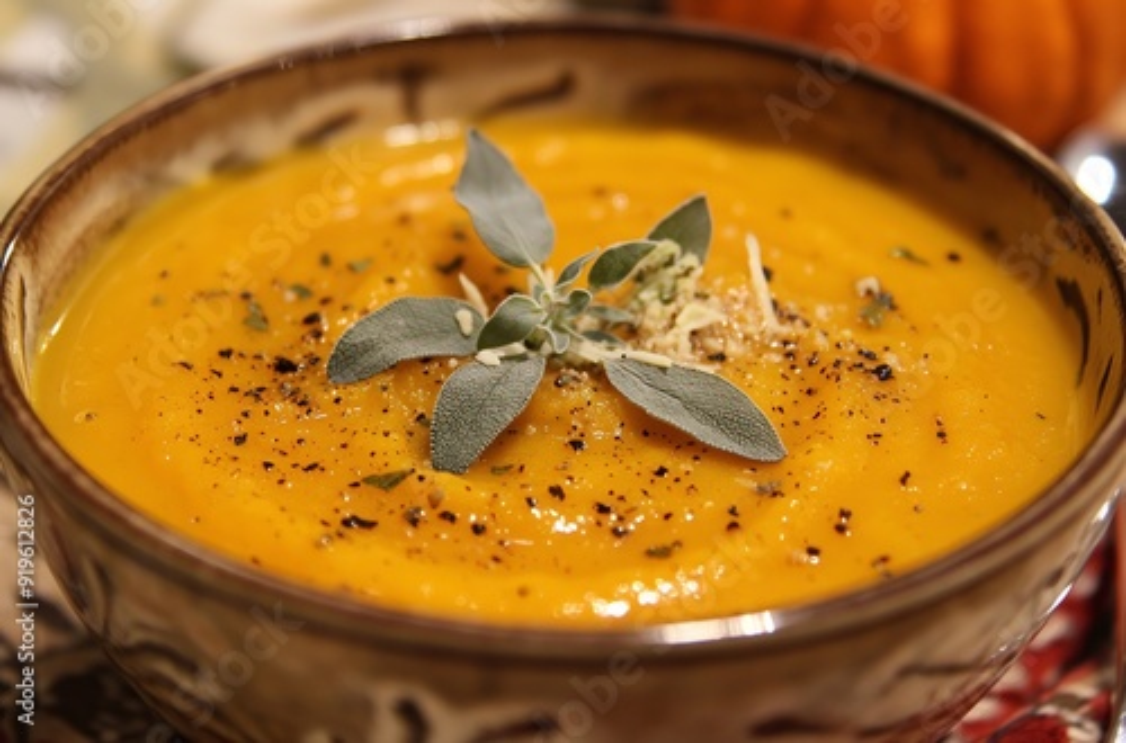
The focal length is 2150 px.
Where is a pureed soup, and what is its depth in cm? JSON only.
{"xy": [575, 464], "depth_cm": 28.2}
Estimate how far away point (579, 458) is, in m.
0.28
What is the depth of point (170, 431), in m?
0.29
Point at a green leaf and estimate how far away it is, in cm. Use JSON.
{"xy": [699, 406], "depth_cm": 28.3}
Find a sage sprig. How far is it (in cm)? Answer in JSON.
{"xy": [550, 325], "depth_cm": 29.6}
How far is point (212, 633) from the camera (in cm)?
24.3
